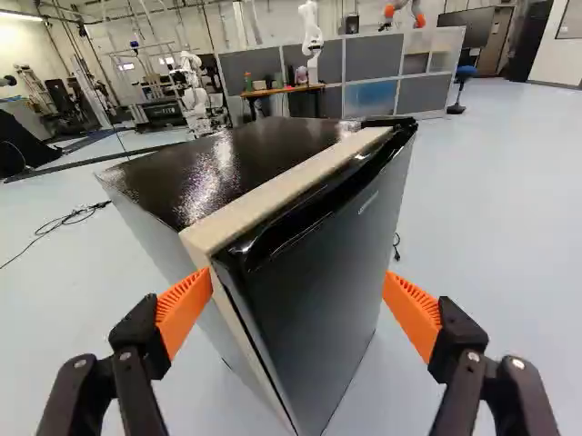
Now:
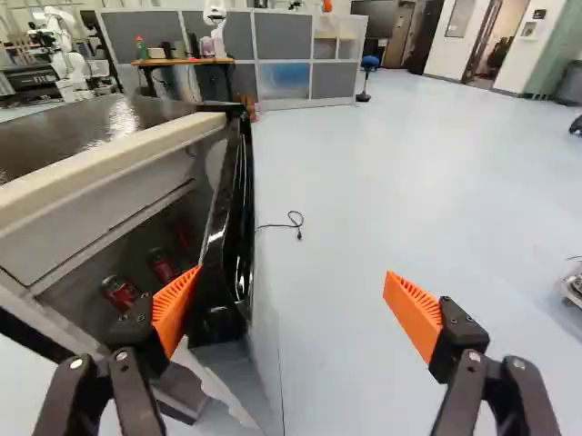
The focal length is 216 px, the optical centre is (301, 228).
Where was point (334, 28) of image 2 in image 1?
[426, 43]
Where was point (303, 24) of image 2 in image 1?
[394, 43]
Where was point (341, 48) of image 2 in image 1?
[433, 61]
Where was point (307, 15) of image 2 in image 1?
[398, 34]
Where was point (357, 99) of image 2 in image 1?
[449, 111]
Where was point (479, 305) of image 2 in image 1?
out of view
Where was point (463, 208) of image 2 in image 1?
out of view
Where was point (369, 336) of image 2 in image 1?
hidden
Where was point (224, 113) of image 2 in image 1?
[391, 128]
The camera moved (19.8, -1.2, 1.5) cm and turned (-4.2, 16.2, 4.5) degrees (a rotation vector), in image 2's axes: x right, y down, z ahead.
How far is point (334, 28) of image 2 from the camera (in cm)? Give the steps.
In image 1: (426, 43)
Lens distortion: too large to triangulate
Estimated depth: about 311.5 cm
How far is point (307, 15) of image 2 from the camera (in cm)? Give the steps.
In image 1: (398, 34)
Lens distortion: too large to triangulate
Estimated depth: about 290.8 cm
